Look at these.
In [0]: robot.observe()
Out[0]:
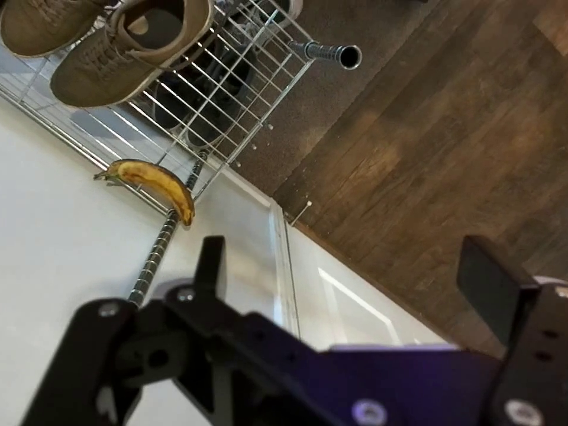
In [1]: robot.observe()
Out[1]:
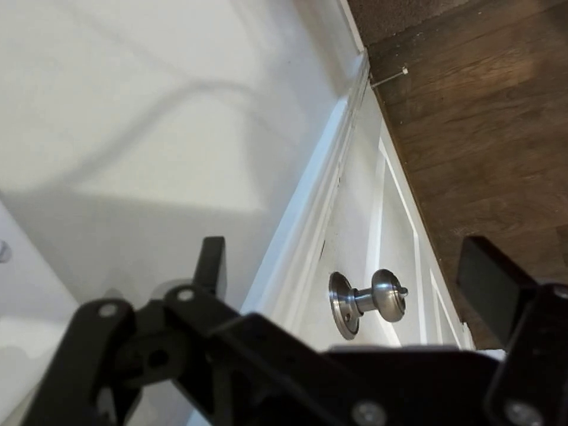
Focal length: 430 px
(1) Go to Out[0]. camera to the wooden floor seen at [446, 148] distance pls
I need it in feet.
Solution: 4.7 ft
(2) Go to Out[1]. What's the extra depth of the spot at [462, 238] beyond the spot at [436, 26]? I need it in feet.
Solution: 0.9 ft
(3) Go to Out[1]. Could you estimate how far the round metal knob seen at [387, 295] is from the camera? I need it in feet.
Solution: 1.4 ft
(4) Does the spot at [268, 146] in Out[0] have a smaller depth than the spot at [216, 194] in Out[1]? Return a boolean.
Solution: false
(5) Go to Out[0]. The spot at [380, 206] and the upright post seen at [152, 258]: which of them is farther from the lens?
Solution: the spot at [380, 206]
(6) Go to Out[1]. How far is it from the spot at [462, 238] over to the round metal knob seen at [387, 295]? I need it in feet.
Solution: 3.8 ft
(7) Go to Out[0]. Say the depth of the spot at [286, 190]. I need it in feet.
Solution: 4.8 ft
